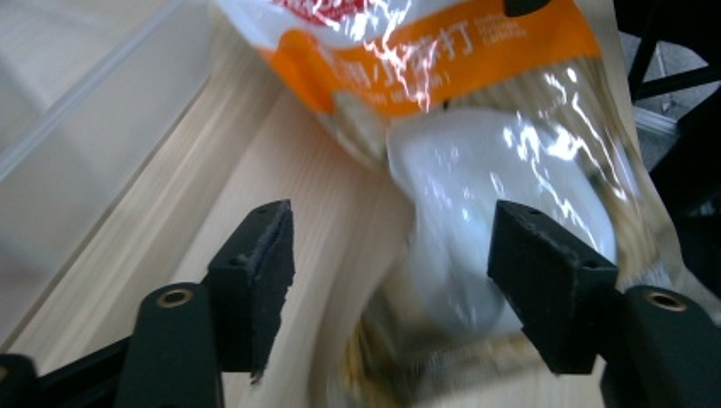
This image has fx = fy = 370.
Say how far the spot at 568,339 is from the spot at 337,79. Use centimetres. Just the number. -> 10.2
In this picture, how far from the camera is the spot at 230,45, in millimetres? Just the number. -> 183
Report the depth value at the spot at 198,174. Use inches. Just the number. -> 5.6
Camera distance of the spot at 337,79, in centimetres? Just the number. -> 12.8
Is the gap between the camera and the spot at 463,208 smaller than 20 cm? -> Yes.
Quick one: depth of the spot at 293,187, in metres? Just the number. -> 0.148
